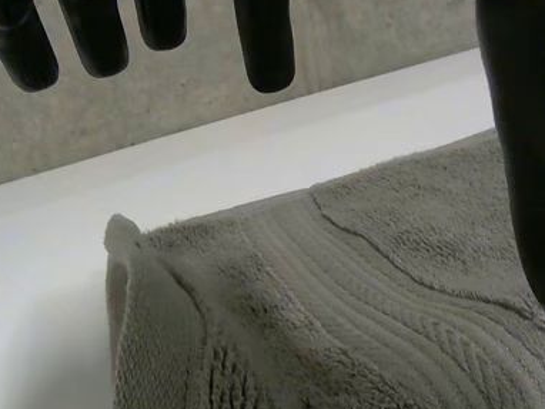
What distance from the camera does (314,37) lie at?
663 millimetres

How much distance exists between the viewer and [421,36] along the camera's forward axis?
709mm

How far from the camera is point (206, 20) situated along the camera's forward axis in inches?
24.33

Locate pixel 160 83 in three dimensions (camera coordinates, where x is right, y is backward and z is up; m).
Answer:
(-0.124, -0.620, 0.134)

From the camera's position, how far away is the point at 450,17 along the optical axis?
0.715 meters

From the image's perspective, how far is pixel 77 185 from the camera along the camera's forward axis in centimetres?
50.5

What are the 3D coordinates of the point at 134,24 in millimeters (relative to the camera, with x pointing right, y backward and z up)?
(-146, -593, 190)

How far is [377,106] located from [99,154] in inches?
11.96

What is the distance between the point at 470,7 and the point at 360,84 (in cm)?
19.4

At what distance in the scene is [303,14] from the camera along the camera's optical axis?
25.66 inches

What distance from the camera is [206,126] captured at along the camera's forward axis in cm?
63.5

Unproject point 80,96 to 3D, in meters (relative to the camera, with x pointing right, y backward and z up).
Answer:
(-0.205, -0.596, 0.116)

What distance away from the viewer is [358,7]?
2.203ft

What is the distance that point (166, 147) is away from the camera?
57.6 cm
